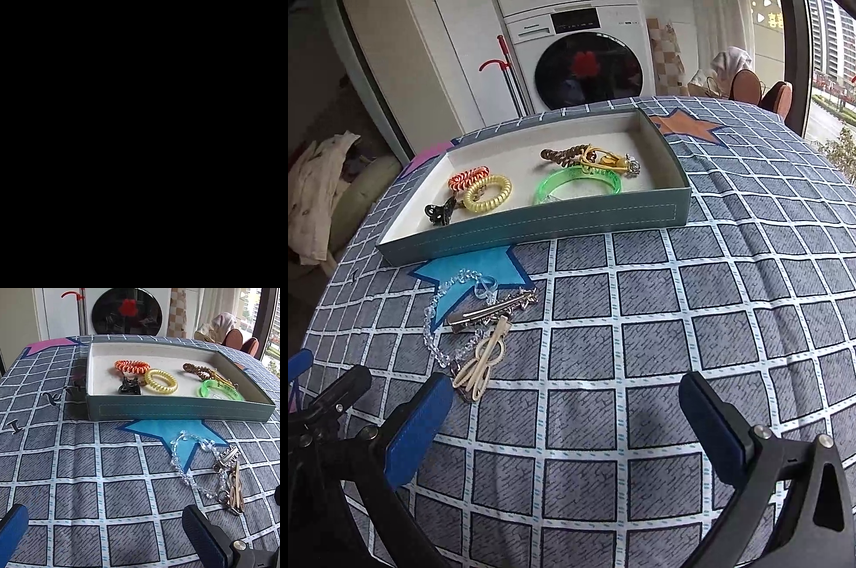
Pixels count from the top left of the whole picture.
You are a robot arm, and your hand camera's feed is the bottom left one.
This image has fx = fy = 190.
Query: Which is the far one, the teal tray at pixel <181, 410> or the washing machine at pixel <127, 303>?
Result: washing machine
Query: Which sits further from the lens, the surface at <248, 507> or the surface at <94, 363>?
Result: surface at <94, 363>
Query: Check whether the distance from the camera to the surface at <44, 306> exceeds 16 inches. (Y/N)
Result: Y.
